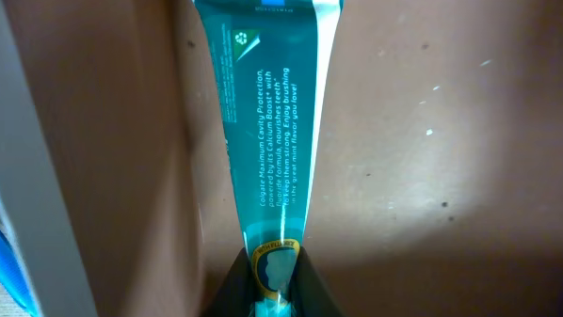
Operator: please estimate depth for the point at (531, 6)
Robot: 119 mm.
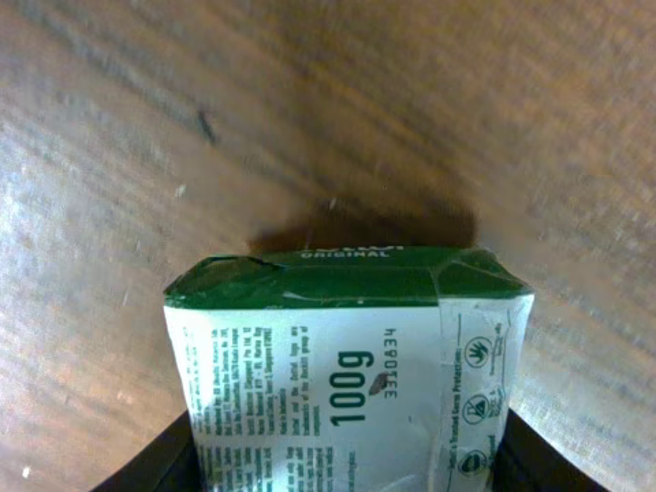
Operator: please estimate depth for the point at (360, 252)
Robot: 76 mm.
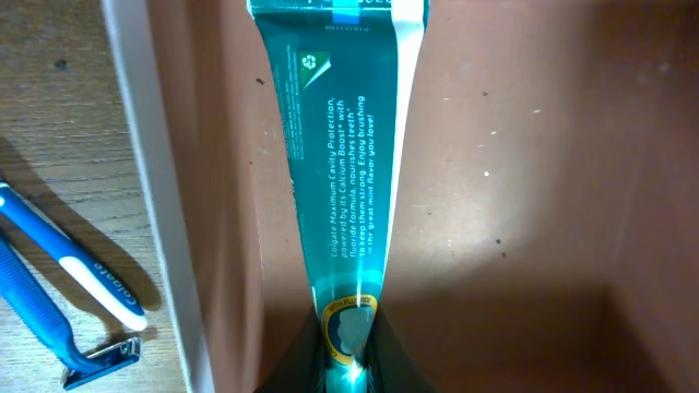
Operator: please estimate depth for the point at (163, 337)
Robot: 186 mm.
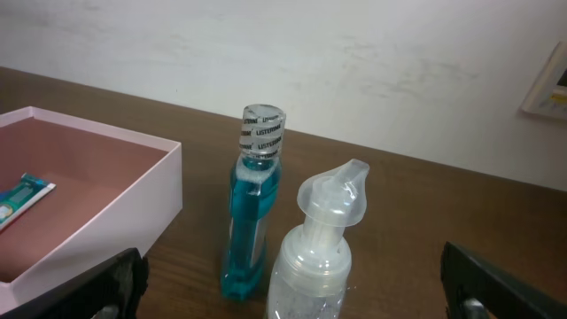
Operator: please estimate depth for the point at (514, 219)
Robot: 463 mm.
